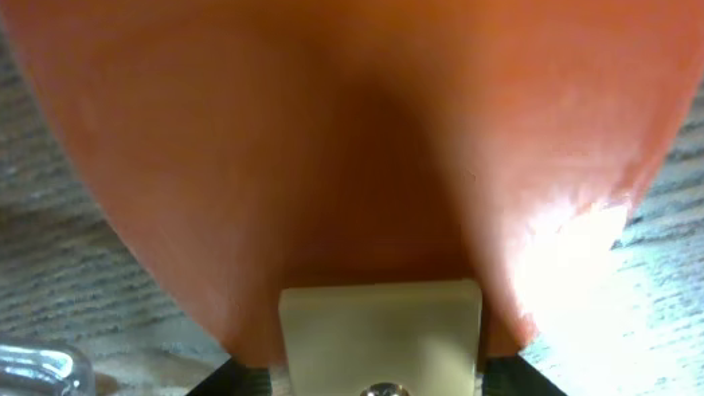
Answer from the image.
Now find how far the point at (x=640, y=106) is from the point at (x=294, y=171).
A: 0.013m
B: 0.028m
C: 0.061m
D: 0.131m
C
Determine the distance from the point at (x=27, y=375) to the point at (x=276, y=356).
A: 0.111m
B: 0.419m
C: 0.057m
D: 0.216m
C
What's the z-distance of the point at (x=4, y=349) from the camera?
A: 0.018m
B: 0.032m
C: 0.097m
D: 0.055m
C
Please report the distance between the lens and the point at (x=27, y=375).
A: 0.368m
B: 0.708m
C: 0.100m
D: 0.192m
C
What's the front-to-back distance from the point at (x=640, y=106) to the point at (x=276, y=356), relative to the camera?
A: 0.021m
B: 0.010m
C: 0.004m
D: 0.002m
A
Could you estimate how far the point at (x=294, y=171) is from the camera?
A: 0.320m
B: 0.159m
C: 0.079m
C
